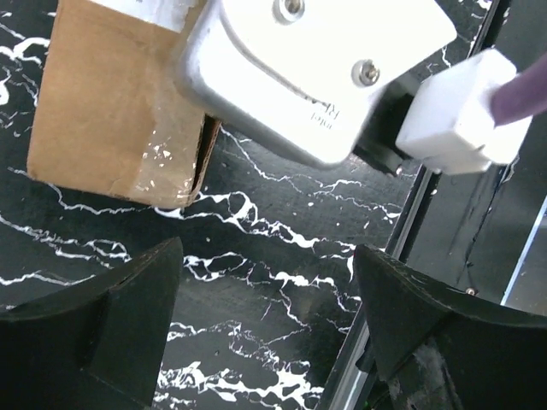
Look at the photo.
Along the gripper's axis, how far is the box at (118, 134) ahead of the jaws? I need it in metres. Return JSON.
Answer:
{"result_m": 0.046}
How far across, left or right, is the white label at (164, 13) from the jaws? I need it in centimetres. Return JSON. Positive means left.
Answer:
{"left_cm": 5.1}
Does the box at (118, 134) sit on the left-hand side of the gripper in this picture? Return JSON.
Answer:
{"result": true}
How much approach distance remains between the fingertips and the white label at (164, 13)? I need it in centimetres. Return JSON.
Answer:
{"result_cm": 8.9}
